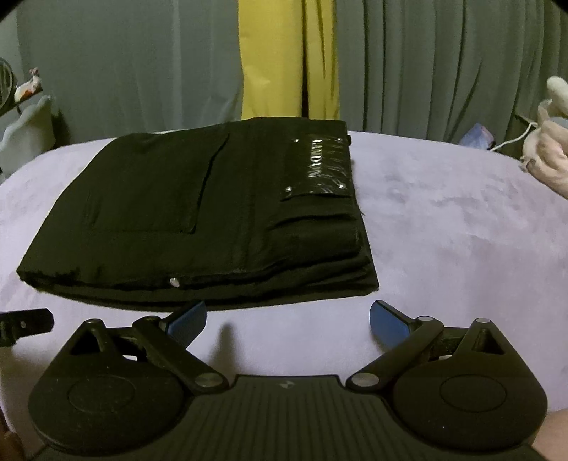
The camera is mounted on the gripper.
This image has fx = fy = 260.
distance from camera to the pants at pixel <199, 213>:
21 cm.
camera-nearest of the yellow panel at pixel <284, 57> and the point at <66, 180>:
The point at <66, 180>.
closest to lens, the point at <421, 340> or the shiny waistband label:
The point at <421, 340>.
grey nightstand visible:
Nope.
